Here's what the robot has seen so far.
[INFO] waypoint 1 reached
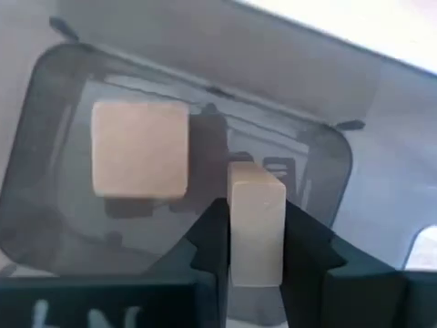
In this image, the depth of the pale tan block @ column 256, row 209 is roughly eighty-three millimetres.
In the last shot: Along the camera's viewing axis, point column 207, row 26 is one hundred forty-five millimetres out.
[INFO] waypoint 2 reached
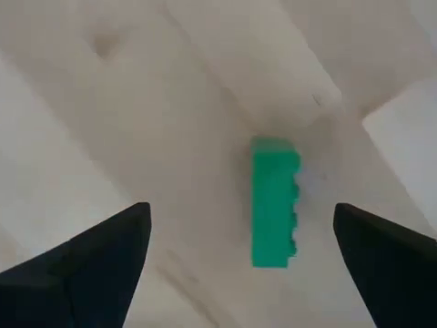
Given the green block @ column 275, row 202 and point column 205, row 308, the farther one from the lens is point column 205, row 308.
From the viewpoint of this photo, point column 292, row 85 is one hundred fifty-eight millimetres away.
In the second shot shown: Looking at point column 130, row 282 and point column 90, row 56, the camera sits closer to point column 130, row 282.
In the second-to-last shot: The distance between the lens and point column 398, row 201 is one hundred sixty-five millimetres.
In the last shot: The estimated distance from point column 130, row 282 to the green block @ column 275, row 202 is eighty-two millimetres.
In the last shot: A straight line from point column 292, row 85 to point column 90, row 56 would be one hundred fifteen millimetres long.
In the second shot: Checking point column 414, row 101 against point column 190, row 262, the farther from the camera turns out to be point column 190, row 262.
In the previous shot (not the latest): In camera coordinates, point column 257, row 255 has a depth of eighty-four millimetres.
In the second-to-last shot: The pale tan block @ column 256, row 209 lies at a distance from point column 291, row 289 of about twenty-two millimetres.
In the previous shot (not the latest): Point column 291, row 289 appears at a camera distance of seventy-five millimetres.
